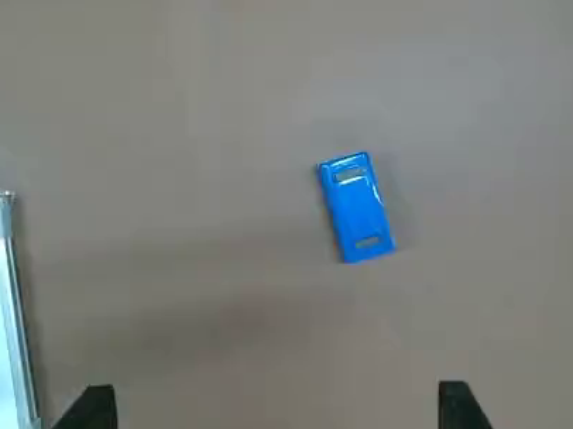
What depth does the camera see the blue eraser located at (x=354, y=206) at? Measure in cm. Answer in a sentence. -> The blue eraser located at (x=354, y=206) appears at a camera distance of 55.6 centimeters.
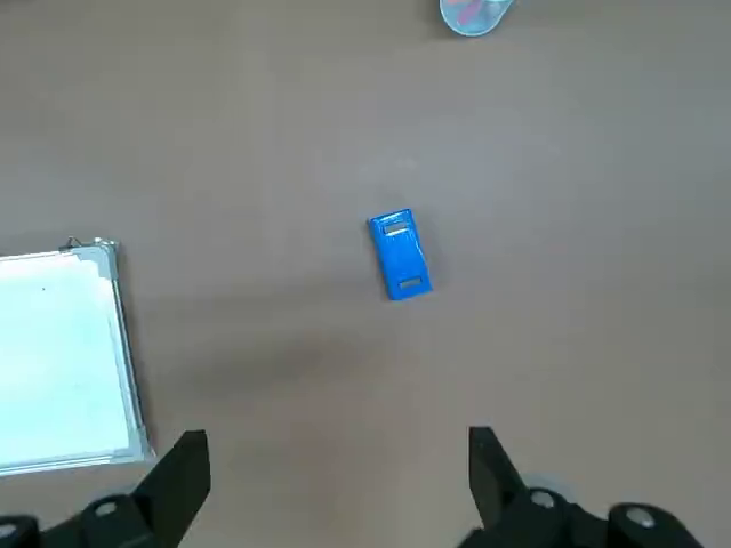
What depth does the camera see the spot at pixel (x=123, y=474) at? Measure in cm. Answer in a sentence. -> The spot at pixel (x=123, y=474) appears at a camera distance of 60.7 centimeters.
